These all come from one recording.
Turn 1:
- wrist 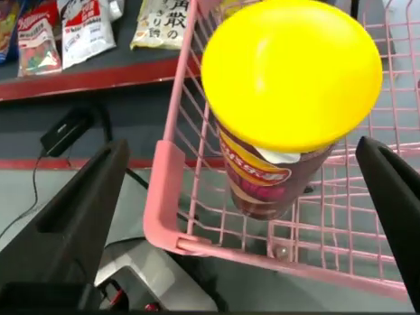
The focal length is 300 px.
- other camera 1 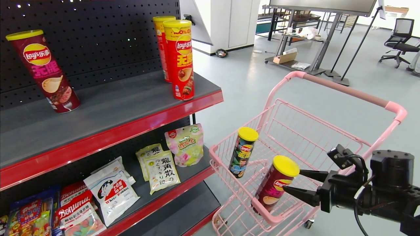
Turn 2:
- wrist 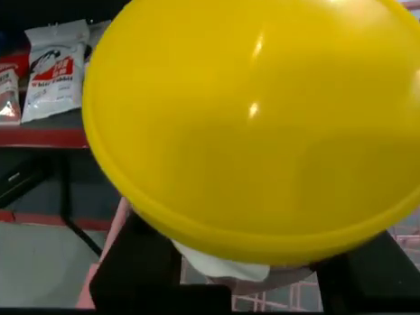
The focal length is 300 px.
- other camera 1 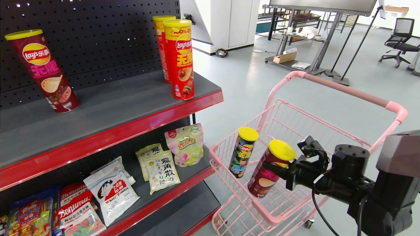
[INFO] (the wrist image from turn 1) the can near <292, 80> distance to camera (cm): 10.1
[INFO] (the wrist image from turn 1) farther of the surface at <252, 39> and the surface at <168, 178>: surface at <168, 178>
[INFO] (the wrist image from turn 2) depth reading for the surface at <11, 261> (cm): 101.5
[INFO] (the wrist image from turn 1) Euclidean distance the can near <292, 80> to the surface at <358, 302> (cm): 84.2
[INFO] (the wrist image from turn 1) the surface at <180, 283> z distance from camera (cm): 67.9
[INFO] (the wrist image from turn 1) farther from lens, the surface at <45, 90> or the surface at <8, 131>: surface at <8, 131>
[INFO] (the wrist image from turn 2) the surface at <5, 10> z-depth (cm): 70.9
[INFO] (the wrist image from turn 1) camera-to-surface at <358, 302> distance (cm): 75.0
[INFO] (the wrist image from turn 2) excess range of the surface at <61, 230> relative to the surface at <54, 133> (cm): 43.9
